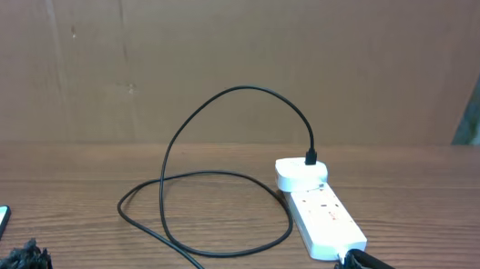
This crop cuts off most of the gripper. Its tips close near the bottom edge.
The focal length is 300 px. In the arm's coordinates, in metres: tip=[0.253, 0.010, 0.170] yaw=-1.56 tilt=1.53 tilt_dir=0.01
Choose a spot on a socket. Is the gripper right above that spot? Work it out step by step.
Socket: at (327, 220)
Going straight down, the gripper lands: below the picture
Gap right in the picture ≈ 0.151 m
Gap up in the picture ≈ 0.215 m
Picture right, in the arm's axes = (cos(yaw), sin(yaw)) = (cos(-1.56), sin(-1.56)) = (0.011, -1.000)
Picture up, in the arm's axes = (-sin(yaw), cos(yaw)) = (1.000, 0.011)
Move = gap right · picture right + gap up · picture up = 0.151 · (0.011, -1.000) + 0.215 · (1.000, 0.011) = (0.217, -0.149) m
Target = tip + move = (0.253, 0.010) + (0.217, -0.149) = (0.470, -0.139) m
Length of the move = √(0.217² + (-0.149)²) = 0.263 m
Lined up (within 0.02 m)? 0.263 ≥ 0.02, so no
